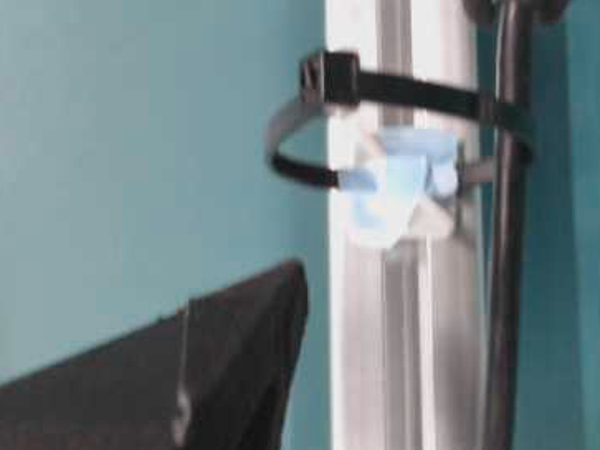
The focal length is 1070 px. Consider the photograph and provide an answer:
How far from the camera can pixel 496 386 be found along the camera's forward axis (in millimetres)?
169

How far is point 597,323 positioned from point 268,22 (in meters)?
0.098

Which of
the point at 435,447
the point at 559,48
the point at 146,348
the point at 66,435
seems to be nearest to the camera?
the point at 66,435

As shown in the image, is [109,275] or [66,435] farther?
[109,275]

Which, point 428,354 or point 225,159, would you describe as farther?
point 225,159

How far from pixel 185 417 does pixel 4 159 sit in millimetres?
173

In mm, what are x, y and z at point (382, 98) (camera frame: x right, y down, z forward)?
(11, -16, 138)

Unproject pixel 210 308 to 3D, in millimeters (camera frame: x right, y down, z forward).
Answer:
(-9, 9, 115)

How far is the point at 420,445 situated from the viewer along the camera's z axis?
0.682 feet

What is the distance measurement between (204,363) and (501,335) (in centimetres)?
8.4

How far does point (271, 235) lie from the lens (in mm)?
233

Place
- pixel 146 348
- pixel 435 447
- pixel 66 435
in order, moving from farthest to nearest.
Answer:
pixel 435 447
pixel 146 348
pixel 66 435

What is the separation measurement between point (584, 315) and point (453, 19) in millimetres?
67

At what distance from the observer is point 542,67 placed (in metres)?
0.232

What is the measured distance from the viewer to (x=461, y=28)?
219mm

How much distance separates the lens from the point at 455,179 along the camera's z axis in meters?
0.197

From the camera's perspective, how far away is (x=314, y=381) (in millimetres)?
226

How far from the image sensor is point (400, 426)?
209 millimetres

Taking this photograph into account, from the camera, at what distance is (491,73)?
23.3 cm

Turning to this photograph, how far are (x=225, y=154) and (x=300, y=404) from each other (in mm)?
57

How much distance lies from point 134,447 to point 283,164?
0.350 ft

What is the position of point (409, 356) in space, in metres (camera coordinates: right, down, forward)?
(0.022, 0.026, 0.211)
